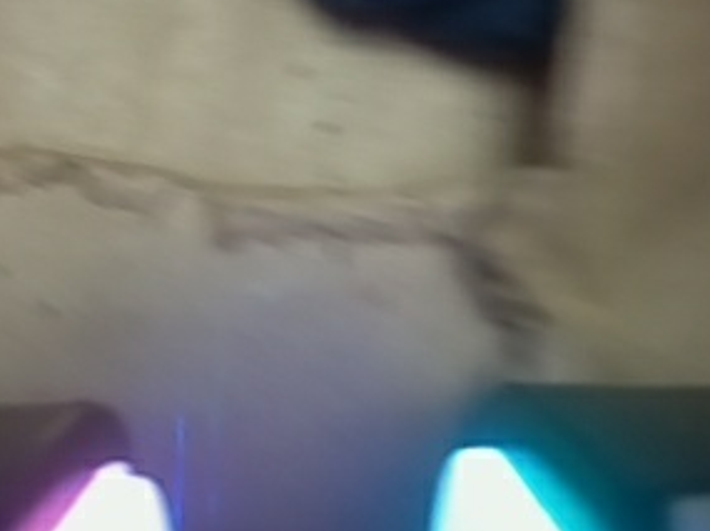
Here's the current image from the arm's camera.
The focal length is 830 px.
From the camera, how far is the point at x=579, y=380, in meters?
approximately 0.084m
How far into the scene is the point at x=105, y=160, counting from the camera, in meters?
approximately 0.077m
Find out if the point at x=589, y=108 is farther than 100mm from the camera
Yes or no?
no
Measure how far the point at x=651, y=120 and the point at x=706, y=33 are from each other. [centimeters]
approximately 1.0cm
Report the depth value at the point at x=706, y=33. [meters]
approximately 0.080m
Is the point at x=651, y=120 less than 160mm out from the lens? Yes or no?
yes
